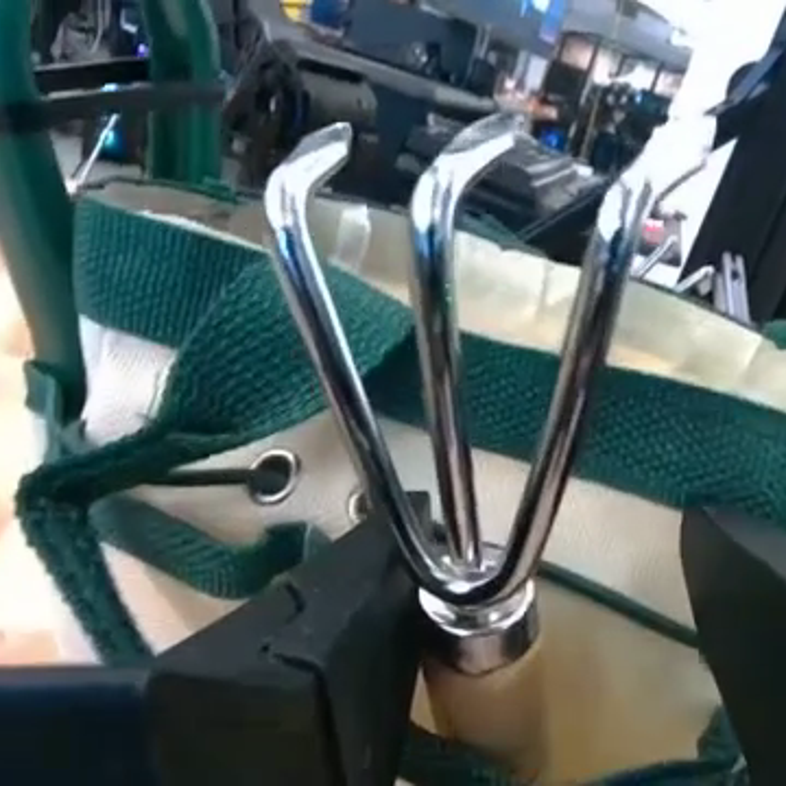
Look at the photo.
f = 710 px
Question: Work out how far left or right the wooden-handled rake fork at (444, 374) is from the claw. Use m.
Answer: 0.016 m left

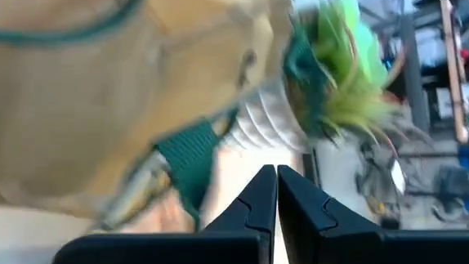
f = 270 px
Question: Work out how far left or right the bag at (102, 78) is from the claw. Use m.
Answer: 0.138 m left

